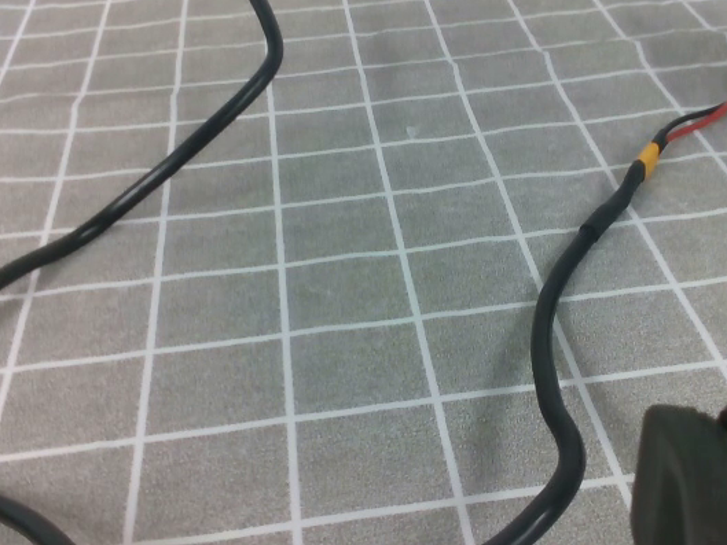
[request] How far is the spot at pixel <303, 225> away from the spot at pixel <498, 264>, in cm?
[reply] Going straight from the spot at pixel <303, 225> to the spot at pixel <498, 264> covers 8.4 cm.
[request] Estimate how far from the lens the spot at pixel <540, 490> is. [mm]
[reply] From the viewpoint of this photo, the spot at pixel <540, 490> is 242 mm away.
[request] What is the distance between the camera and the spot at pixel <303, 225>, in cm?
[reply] From where the picture was taken, the spot at pixel <303, 225> is about 34.7 cm away.
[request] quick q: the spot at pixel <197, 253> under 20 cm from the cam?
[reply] No.
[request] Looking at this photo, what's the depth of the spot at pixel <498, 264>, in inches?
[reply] Relative to the camera, the spot at pixel <498, 264> sits at a depth of 12.5 in.
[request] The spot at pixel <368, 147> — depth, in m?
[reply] Seen from the camera, the spot at pixel <368, 147> lies at a depth of 0.384 m.
